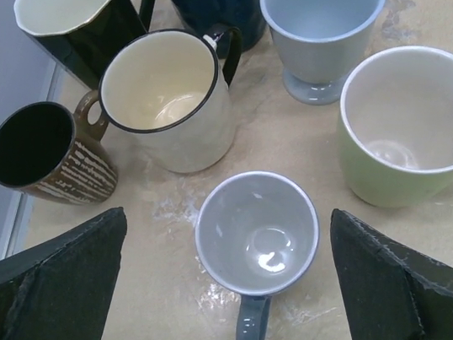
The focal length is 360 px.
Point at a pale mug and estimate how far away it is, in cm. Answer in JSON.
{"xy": [166, 103], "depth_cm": 33.4}
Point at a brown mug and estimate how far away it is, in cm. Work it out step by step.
Location: (54, 148)
Endpoints: (40, 102), (58, 202)
Size in pixels = sqrt((58 - 40)^2 + (202 - 102)^2) = 102 px
True size ≈ 7.4 cm
Distance from the camera = focal length * true size / size in pixels = 360 * 7.4 / 102 = 26.1 cm
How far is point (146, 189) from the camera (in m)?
0.32
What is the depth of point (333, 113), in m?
0.32
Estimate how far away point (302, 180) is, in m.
0.30
